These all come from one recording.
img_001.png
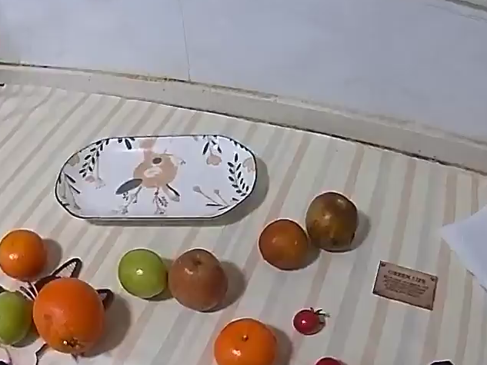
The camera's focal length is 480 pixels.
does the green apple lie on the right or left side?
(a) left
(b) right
(a)
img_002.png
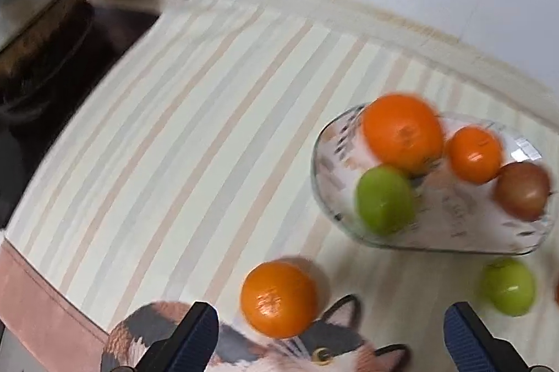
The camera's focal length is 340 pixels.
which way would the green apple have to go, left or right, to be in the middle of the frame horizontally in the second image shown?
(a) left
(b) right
(a)
